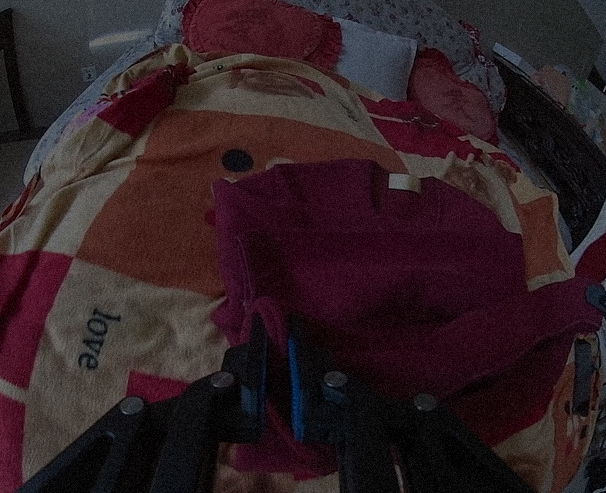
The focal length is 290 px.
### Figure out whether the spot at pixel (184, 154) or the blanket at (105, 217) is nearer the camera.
blanket at (105, 217)

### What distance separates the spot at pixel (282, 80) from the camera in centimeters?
41.2

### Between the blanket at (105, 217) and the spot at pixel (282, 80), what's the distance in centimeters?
33.9

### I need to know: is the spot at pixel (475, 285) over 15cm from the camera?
Yes.

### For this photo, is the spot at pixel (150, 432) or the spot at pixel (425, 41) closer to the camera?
spot at pixel (150, 432)

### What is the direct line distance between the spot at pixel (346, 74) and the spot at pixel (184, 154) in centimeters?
59.2

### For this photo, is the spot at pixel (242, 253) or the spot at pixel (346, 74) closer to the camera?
spot at pixel (242, 253)

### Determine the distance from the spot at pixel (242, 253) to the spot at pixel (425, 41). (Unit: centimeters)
103.4

